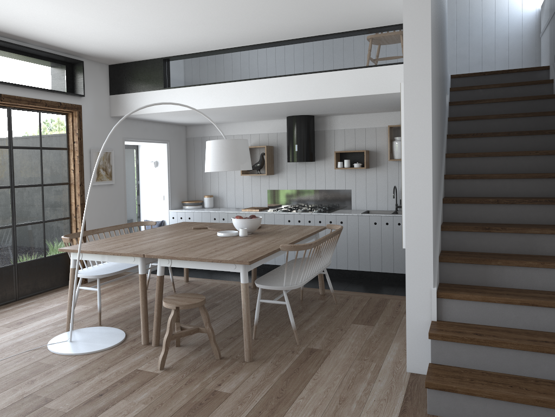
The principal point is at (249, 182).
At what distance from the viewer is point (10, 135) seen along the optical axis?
17.2ft

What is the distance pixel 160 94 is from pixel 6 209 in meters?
2.27

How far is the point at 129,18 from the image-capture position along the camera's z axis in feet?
14.7

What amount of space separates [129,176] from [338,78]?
159 inches

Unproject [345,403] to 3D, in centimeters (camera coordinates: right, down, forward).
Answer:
(58, 132, 288)

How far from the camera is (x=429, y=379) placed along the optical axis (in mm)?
2737

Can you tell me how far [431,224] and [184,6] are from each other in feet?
9.02

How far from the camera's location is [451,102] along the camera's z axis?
202 inches

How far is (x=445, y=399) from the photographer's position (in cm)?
269

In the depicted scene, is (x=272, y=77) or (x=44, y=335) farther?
(x=272, y=77)

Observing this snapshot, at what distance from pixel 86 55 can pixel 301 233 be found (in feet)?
11.4

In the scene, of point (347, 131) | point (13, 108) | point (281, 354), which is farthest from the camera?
point (347, 131)

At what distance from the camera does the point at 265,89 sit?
554 centimetres

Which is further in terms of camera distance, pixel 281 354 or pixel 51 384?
pixel 281 354

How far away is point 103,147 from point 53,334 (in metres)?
1.71

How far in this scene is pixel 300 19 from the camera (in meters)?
4.67

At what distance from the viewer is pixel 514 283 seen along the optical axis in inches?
128

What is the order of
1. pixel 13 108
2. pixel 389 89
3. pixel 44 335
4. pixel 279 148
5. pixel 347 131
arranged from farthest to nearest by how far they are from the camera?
1. pixel 279 148
2. pixel 347 131
3. pixel 13 108
4. pixel 389 89
5. pixel 44 335

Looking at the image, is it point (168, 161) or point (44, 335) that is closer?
point (44, 335)

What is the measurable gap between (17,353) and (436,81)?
12.7 feet

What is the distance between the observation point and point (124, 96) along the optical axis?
21.0 feet

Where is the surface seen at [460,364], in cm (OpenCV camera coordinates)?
(128, 110, 290)

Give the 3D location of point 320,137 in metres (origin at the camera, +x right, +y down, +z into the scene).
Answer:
(1.07, -0.68, 7.24)
